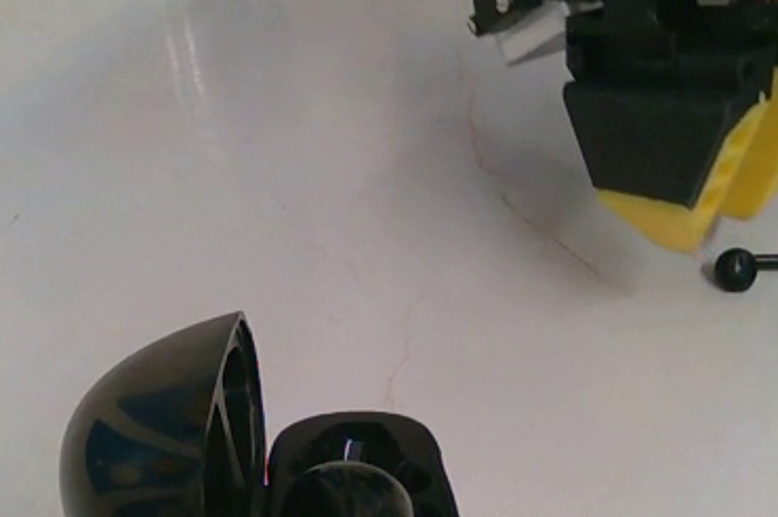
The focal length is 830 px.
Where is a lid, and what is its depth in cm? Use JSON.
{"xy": [162, 444], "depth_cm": 7.7}
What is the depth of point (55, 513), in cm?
25.8
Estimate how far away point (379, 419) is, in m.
0.104
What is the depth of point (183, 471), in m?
0.075
